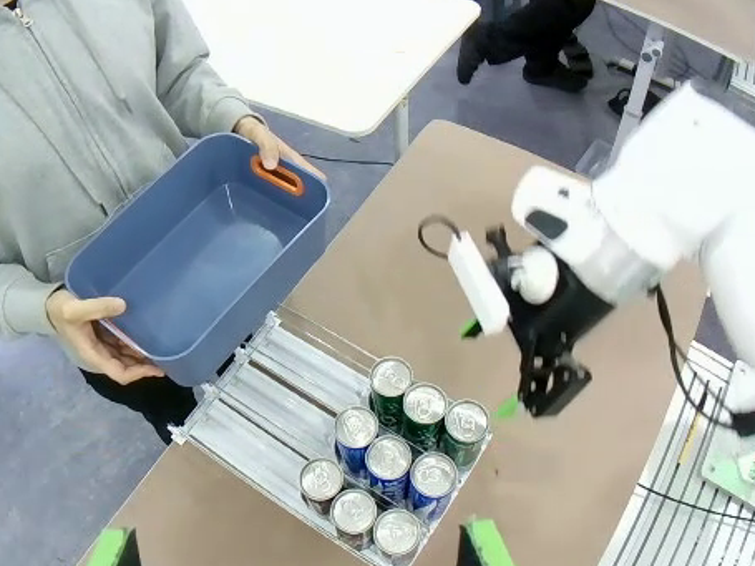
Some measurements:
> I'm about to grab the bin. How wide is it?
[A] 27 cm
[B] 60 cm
[A]
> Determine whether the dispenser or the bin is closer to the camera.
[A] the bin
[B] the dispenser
[A]
